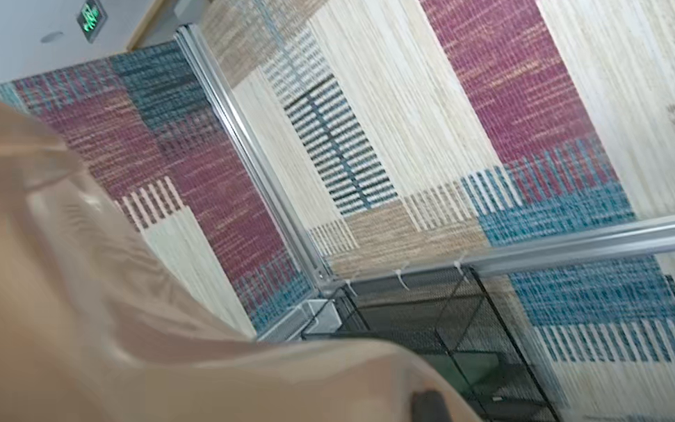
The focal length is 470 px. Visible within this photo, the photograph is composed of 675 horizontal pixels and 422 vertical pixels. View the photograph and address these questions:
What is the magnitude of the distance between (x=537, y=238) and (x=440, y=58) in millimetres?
267

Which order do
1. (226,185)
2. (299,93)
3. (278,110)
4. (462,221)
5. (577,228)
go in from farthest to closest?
(226,185), (278,110), (299,93), (462,221), (577,228)

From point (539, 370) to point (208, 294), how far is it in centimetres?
58.0

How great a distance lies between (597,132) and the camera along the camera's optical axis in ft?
1.64

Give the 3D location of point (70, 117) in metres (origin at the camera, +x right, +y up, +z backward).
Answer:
(-0.419, 0.146, -0.809)

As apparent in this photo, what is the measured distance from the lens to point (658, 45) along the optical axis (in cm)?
42.0

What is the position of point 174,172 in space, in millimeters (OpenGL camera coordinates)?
(-285, 70, -895)

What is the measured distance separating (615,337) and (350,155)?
0.47m

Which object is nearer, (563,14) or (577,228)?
(563,14)

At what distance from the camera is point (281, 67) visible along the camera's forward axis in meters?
0.80

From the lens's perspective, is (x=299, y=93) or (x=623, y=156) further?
(x=299, y=93)

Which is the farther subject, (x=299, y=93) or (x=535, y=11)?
(x=299, y=93)

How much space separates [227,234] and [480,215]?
49.3cm

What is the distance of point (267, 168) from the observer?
97.3 centimetres

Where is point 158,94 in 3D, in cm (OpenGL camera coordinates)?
(-31.9, 20.3, -89.9)

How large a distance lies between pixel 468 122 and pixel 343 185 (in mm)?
295

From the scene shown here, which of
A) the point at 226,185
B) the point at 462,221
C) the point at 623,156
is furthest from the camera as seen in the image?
the point at 226,185

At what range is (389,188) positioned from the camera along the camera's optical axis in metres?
0.77

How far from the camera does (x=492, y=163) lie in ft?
2.01

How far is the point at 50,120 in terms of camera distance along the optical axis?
79.0 cm

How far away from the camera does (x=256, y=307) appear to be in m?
0.95

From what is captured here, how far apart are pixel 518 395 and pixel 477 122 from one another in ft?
1.51

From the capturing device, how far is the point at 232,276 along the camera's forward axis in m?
0.93
